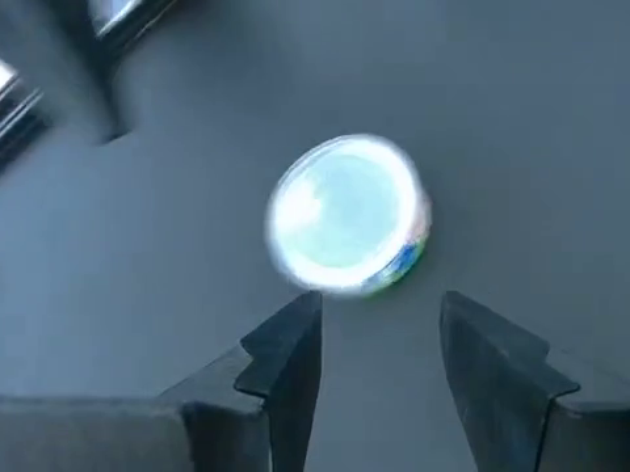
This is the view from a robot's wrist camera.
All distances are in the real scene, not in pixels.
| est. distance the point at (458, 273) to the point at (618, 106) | 12.1 cm. |
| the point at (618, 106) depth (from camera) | 21.1 cm. |
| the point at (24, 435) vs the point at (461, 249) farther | The point at (461, 249). |
